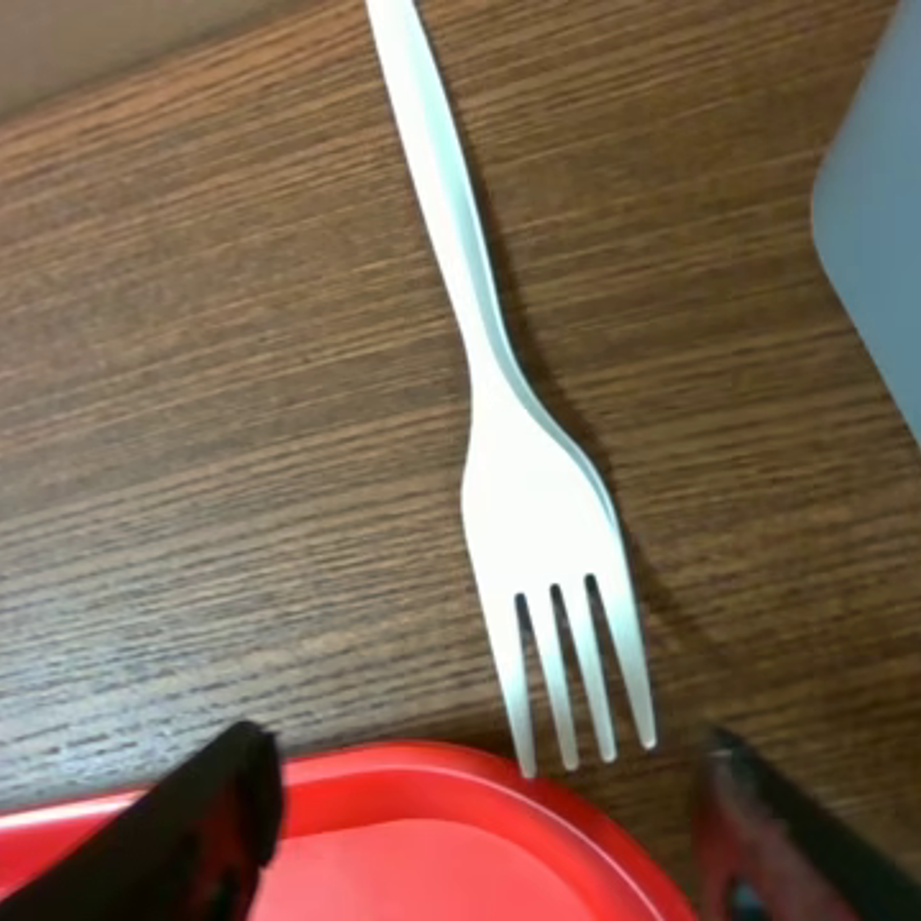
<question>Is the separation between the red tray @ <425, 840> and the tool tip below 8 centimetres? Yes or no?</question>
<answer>yes</answer>
